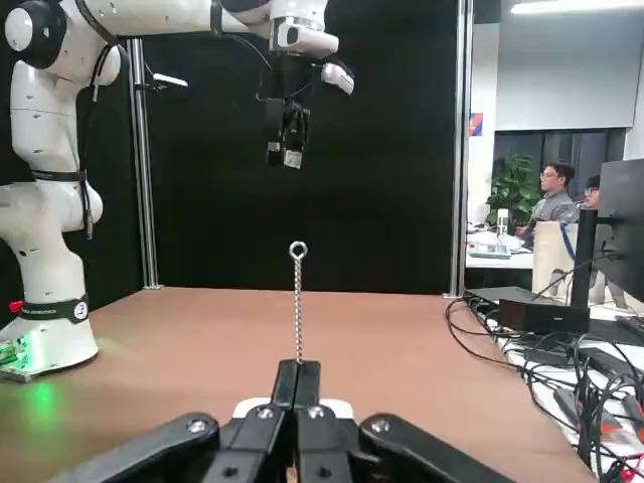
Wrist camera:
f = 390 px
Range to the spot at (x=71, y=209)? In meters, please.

0.826m

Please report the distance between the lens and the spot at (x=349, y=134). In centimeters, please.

135.6cm

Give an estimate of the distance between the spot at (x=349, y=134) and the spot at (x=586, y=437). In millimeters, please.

1069mm

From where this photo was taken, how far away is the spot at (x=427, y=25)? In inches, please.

49.6in

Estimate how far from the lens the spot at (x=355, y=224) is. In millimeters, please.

1401mm

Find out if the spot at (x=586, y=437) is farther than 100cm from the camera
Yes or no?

No

